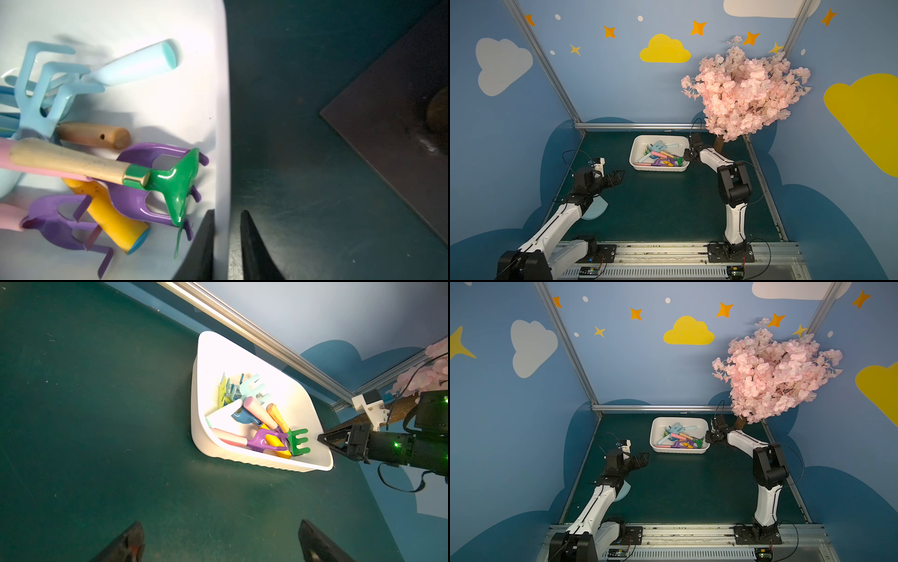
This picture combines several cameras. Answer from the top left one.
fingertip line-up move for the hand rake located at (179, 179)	Left: 3.3 centimeters / up: 0.9 centimeters.
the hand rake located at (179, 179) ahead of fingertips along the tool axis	2.6 centimeters.
